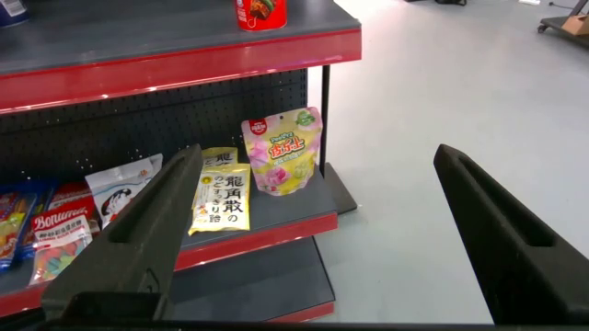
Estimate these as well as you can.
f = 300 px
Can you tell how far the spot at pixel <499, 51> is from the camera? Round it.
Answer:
About 2.57 m.
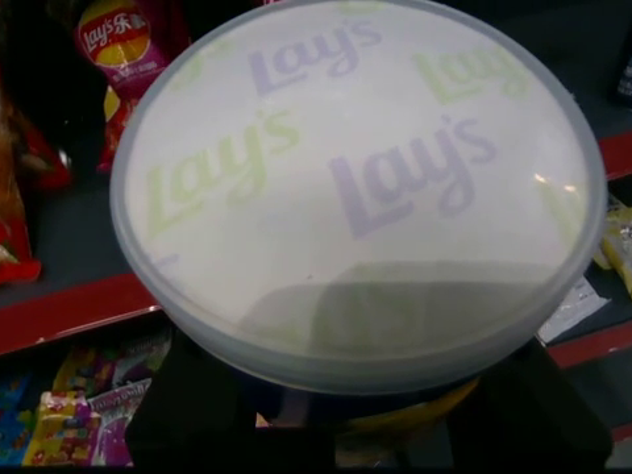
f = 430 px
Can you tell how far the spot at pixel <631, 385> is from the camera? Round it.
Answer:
About 1.07 m.
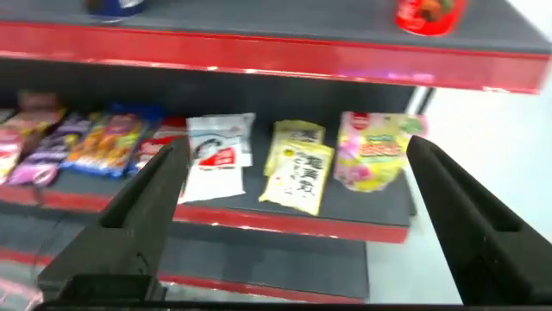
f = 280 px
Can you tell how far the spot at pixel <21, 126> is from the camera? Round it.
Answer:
About 0.78 m.
